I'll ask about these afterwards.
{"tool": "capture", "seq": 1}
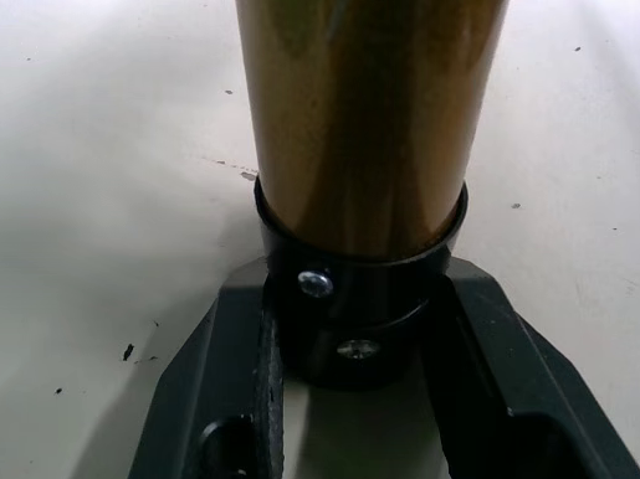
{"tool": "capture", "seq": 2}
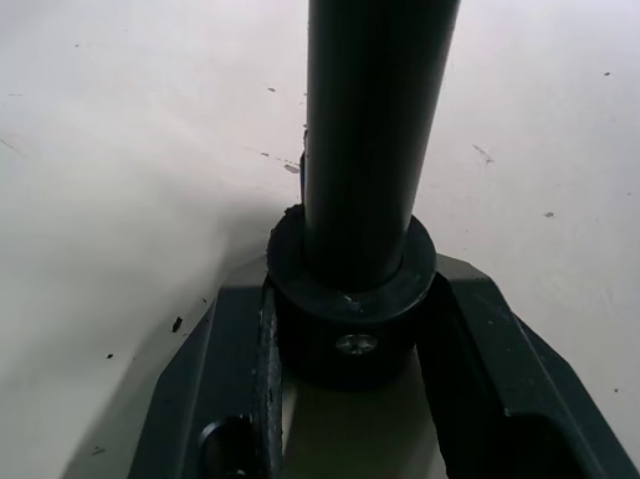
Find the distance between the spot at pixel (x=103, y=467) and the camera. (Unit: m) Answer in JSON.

{"estimate_m": 0.081}

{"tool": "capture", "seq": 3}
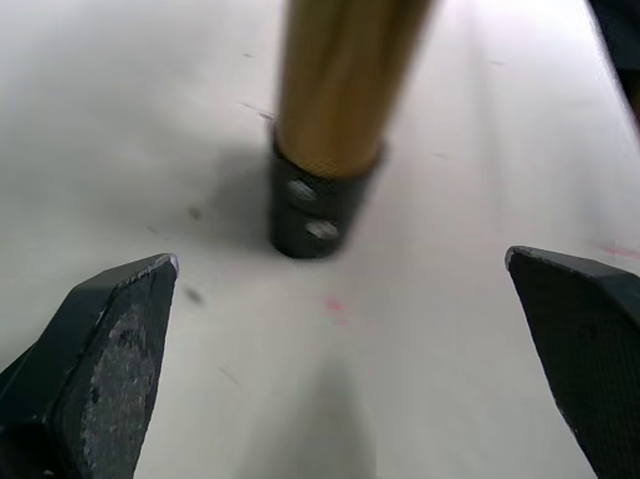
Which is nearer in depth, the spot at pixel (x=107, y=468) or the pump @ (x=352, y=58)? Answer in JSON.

{"estimate": "spot at pixel (x=107, y=468)"}

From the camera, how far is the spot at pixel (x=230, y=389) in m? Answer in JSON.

{"estimate_m": 0.123}

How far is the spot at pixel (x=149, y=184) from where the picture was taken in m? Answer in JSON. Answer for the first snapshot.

{"estimate_m": 0.123}

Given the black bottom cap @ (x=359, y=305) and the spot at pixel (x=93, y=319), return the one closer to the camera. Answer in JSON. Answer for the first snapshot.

{"estimate": "black bottom cap @ (x=359, y=305)"}

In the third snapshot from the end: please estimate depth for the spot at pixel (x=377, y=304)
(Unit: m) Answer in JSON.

{"estimate_m": 0.072}

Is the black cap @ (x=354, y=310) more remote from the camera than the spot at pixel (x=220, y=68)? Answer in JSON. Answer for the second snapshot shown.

{"estimate": false}

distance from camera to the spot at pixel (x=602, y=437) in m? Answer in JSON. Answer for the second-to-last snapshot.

{"estimate_m": 0.060}

